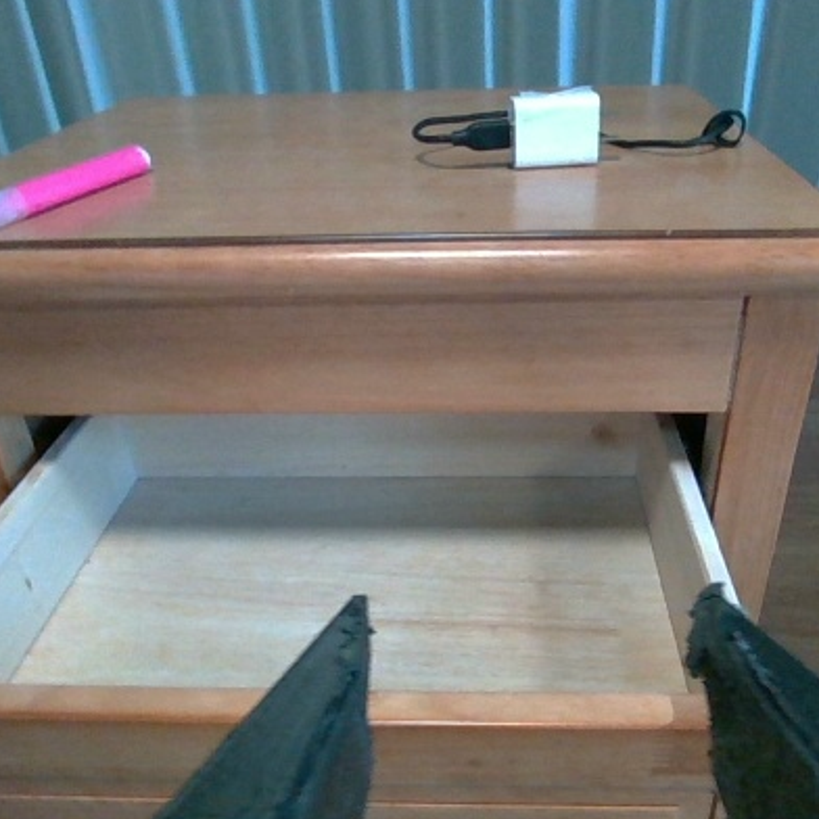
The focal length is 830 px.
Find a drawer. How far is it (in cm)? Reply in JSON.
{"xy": [166, 560], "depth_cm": 48.8}
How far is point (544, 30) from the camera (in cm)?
152.5
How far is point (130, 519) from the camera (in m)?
0.524
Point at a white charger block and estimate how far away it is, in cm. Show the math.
Location: (556, 126)
Edges: (513, 129), (599, 124)
Size in pixels = √((599 - 513)² + (129 - 124)²) = 86 px
Physical size ≈ 4.6 cm
Depth = focal length × physical size / size in pixels = 830 × 4.6 / 86 = 44.4 cm
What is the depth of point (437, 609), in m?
0.447
